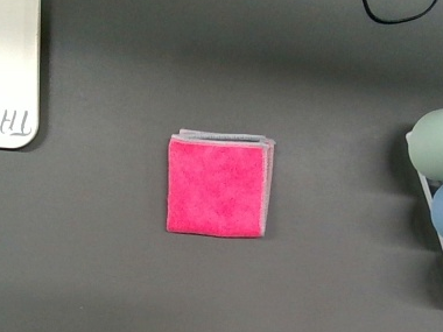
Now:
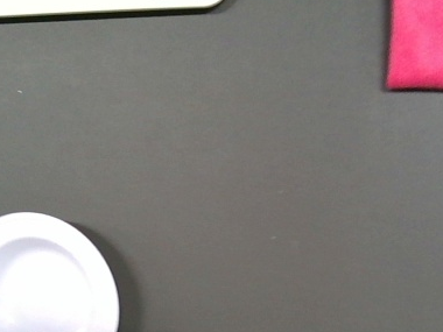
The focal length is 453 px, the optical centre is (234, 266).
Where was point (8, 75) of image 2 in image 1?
out of view
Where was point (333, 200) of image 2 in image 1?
[125, 318]
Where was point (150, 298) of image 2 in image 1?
out of view
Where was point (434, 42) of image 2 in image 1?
[202, 199]
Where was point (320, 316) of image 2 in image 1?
out of view
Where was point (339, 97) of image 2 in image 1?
[129, 233]
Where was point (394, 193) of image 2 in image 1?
[175, 316]
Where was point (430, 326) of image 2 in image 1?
out of view
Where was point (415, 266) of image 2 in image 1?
out of view
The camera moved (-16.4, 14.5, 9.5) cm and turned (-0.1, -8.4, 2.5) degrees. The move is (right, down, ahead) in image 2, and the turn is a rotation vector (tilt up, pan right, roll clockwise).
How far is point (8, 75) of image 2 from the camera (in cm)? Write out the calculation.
In image 1: out of view, so can't triangulate
Estimated depth: about 54.6 cm
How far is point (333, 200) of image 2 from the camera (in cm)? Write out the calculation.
In image 1: (125, 318)
Lens distortion: small
Without the rotation = (125, 318) rotated by (0.1, 8.4, -2.5) degrees = (196, 319)
Disparity in x = 196 - 333 = -137 px
Pixels from centre = 196 - 234 = -38 px
Depth = (focal length * move right - pixels from centre * move ahead) / disparity = (453 * (-16.4) - (-38) * 9.5) / (-137) = (-7429.2 - (-361)) / (-137) = -7068.2 / (-137) = 51.6 cm
